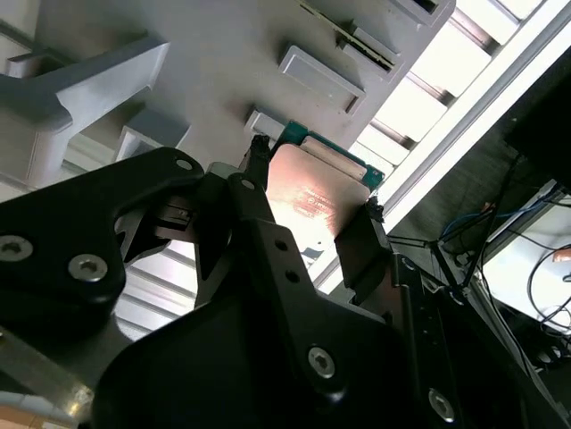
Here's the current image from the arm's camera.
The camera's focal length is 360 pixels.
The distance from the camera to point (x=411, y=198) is 29.2cm.
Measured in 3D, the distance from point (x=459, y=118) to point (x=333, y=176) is 16.8cm.
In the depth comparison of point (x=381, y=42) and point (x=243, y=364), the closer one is point (x=243, y=364).
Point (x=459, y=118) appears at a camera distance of 25.5cm.
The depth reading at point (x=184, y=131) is 25.0cm.
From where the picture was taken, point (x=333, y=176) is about 13.8cm away.
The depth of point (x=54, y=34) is 22.5cm.
